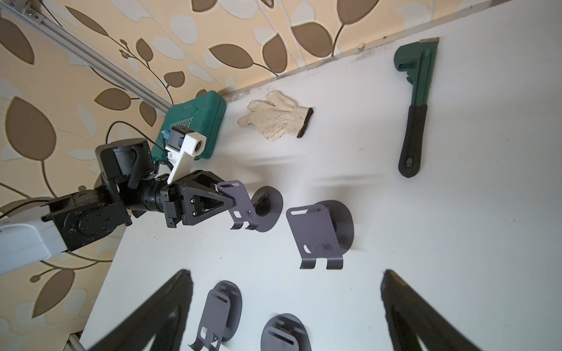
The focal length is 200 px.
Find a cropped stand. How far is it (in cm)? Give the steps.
Pixel: (223, 305)
Edges: (203, 313), (238, 325)
Span in pixels = √((238 - 203)² + (325 - 313)²) = 37 px
Real span ≈ 6.7 cm
Distance from the camera = focal length × real span / span in pixels = 200 × 6.7 / 37 = 36.2 cm
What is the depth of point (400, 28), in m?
0.396
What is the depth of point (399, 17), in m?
0.385
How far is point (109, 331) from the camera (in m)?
0.509
